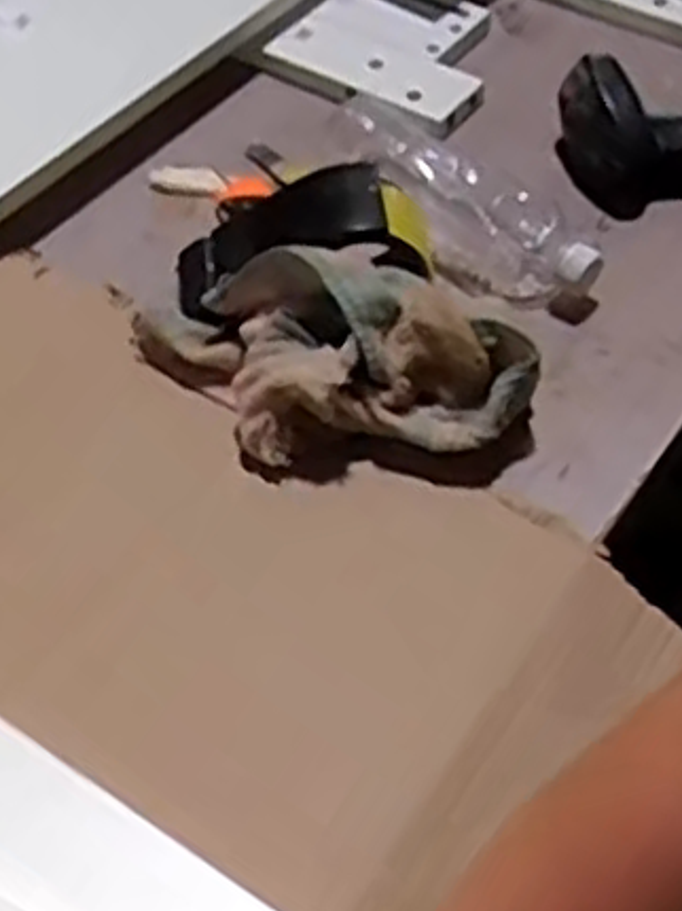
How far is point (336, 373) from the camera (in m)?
0.682
